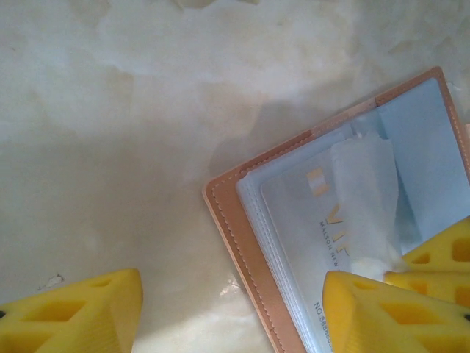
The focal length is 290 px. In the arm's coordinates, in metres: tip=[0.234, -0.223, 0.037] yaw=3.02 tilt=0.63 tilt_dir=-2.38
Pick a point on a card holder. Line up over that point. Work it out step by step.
Card holder: pixel (239, 243)
Going straight down, the gripper lands at: (206, 265)
Gap right in the image ≈ 0.013 m
Gap up in the image ≈ 0.008 m
Image right, in the arm's axes = (cos(yaw), sin(yaw)) = (cos(3.02), sin(3.02)) = (-0.993, 0.121)
Image up, in the arm's axes = (-sin(yaw), cos(yaw)) = (-0.121, -0.993)
Move = gap right · image right + gap up · image up = 0.013 · (-0.993, 0.121) + 0.008 · (-0.121, -0.993) = (-0.014, -0.006) m
Target = tip + move = (0.234, -0.223) + (-0.014, -0.006) = (0.220, -0.229) m
Length of the move = √((-0.014)² + (-0.006)²) = 0.015 m
Lined up already (within 0.02 m)? 0.015 < 0.02, so yes
